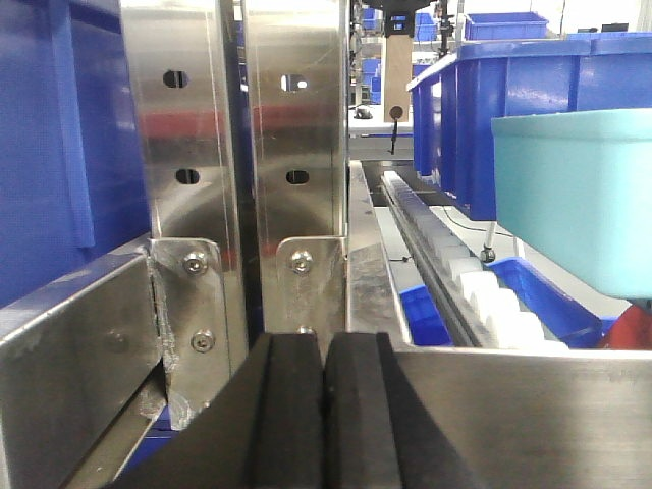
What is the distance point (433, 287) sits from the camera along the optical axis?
1.163 ft

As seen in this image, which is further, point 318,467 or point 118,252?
point 118,252

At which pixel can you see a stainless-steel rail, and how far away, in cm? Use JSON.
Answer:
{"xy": [530, 408], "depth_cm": 16.7}

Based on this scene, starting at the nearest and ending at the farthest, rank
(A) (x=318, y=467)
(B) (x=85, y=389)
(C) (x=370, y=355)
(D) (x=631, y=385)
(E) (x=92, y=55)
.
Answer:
(A) (x=318, y=467)
(C) (x=370, y=355)
(D) (x=631, y=385)
(B) (x=85, y=389)
(E) (x=92, y=55)

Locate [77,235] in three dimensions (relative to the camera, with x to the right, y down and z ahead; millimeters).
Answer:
(-145, 9, 312)

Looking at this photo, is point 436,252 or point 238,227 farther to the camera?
point 436,252

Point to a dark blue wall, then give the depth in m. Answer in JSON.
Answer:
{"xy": [41, 154], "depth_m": 0.281}

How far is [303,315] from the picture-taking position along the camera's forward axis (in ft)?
1.018

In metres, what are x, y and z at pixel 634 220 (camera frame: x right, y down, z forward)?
(0.172, -0.001, 0.272)

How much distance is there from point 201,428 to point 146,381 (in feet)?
0.774

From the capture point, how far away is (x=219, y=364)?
30.6 centimetres

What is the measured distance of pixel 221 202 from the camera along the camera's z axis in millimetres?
264

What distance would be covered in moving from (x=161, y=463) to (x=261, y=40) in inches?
8.40

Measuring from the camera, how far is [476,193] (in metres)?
0.529

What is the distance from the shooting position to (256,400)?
0.286 feet

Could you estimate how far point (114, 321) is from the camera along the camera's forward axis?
0.879 feet

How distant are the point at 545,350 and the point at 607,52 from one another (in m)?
0.401

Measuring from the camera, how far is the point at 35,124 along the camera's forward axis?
27.4cm

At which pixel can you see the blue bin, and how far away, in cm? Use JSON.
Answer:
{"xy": [581, 204], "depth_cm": 31.1}

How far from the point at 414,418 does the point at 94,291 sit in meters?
0.210
